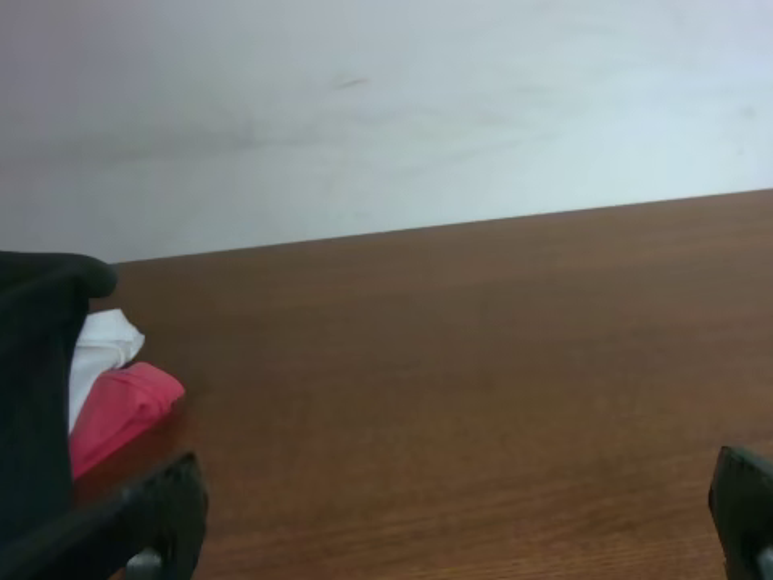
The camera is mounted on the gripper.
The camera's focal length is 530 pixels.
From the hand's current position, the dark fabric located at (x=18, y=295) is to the left.
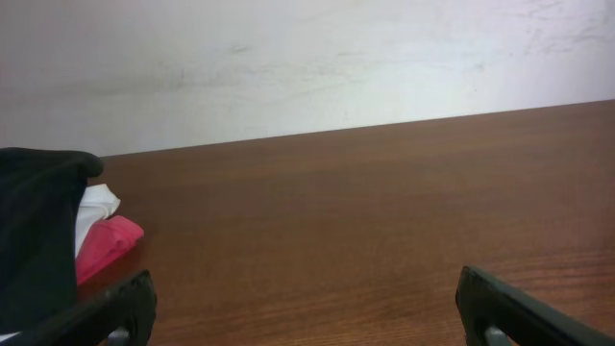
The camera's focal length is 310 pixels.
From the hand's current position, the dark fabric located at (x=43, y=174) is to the left.
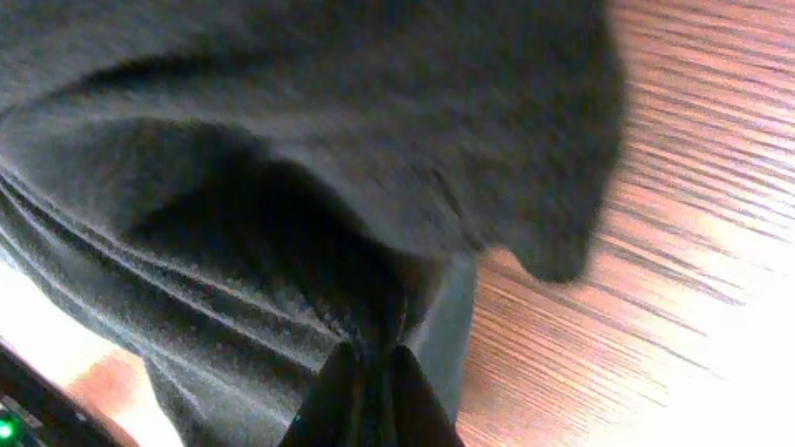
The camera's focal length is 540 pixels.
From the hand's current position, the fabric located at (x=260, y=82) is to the left.
